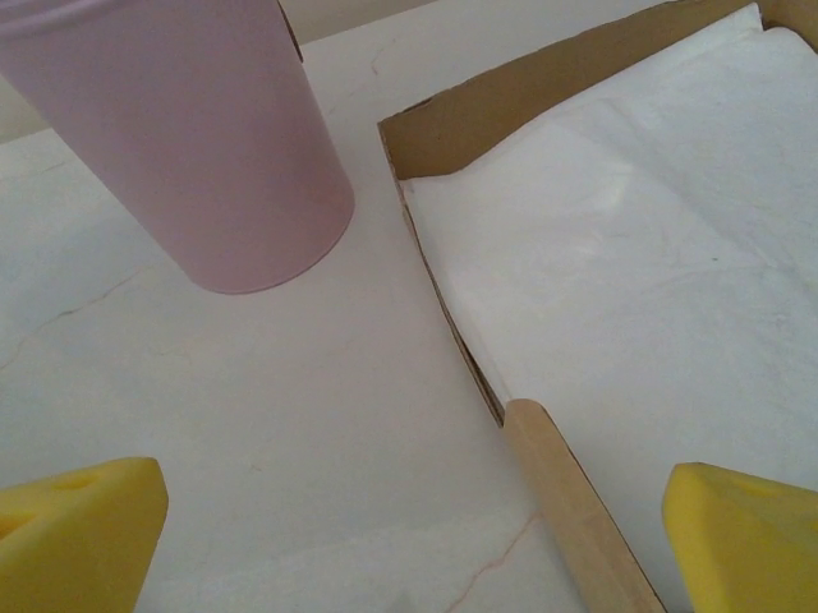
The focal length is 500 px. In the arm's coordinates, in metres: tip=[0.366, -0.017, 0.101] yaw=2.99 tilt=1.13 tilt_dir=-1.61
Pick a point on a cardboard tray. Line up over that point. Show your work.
Cardboard tray: pixel (511, 104)
Spot straight below the gripper: (469, 569)
Gap right in the image ≈ 0.037 m
Gap up in the image ≈ 0.192 m
Image right, in the arm's axes = (cos(yaw), sin(yaw)) = (cos(2.99), sin(2.99)) = (-0.989, 0.151)
Image up, in the arm's axes = (-sin(yaw), cos(yaw)) = (-0.151, -0.989)
Move = gap right × image right + gap up × image up = 0.037 × (-0.989, 0.151) + 0.192 × (-0.151, -0.989) = (-0.066, -0.184) m
Goal = tip + move = (0.366, -0.017) + (-0.066, -0.184) = (0.300, -0.201) m
Distance to move = √((-0.066)² + (-0.184)²) = 0.195 m
Lined up already (within 0.02 m)? 0.195 ≥ 0.02, so no
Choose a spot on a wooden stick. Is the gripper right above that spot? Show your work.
Wooden stick: pixel (575, 512)
Spot straight below the gripper: (469, 569)
Gap right in the image ≈ 0.032 m
Gap up in the image ≈ 0.003 m
Image right, in the arm's axes = (cos(yaw), sin(yaw)) = (cos(2.99), sin(2.99)) = (-0.989, 0.151)
Image up, in the arm's axes = (-sin(yaw), cos(yaw)) = (-0.151, -0.989)
Move = gap right × image right + gap up × image up = 0.032 × (-0.989, 0.151) + 0.003 × (-0.151, -0.989) = (-0.032, 0.002) m
Goal = tip + move = (0.366, -0.017) + (-0.032, 0.002) = (0.334, -0.015) m
Distance to move = √((-0.032)² + 0.002²) = 0.032 m
Lined up (within 0.02 m)? 0.032 ≥ 0.02, so no
